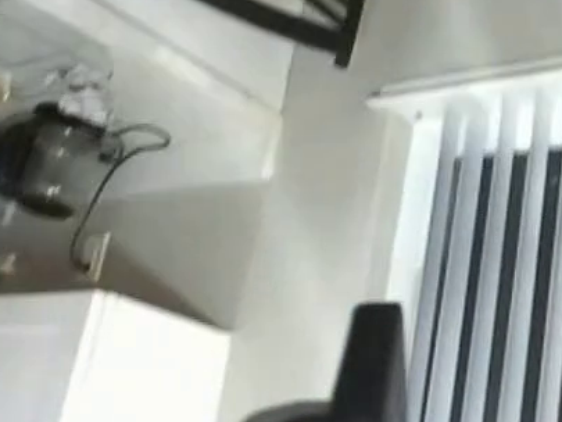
depth from camera for the spot at (32, 263)
A rough figure will do. The depth of the spot at (32, 263) is 2.8 meters.
depth from camera for the spot at (24, 232)
A rough figure will do. The depth of the spot at (24, 232) is 2.9 meters.
depth from camera for the spot at (138, 285)
A rough figure will do. The depth of the spot at (138, 285) is 2.5 meters.
depth from camera for the spot at (104, 406)
A rough figure will do. The depth of the spot at (104, 406) is 2.0 meters.
